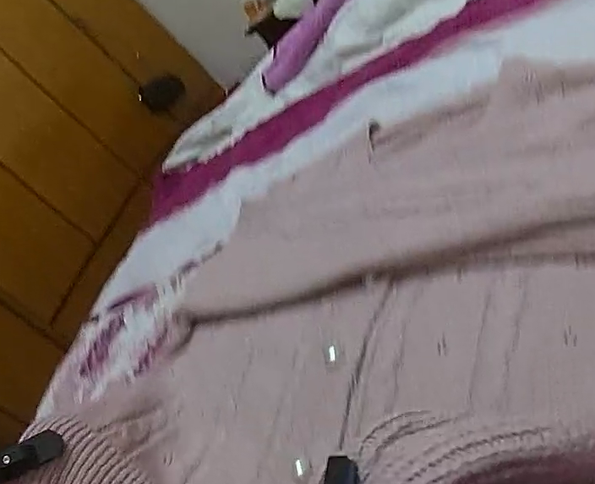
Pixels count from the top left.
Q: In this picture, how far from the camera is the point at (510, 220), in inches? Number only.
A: 10.1
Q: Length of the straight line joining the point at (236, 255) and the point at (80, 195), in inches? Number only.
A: 71.9
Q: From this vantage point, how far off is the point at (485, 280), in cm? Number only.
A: 26.2
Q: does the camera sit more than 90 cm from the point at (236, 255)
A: No
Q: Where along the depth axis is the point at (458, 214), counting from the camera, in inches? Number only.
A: 11.6
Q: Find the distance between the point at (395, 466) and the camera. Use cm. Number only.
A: 9.7
